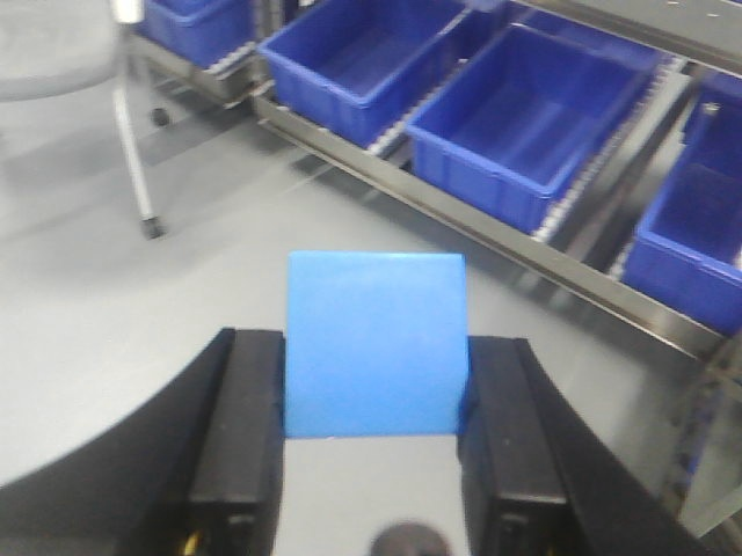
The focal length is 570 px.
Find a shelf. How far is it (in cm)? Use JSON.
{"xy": [499, 242], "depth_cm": 125.9}
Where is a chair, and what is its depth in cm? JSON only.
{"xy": [70, 59], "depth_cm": 116.4}
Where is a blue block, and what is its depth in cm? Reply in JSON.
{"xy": [373, 343], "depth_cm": 12.0}
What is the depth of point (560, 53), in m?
1.352
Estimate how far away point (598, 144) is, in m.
1.253
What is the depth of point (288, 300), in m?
0.117
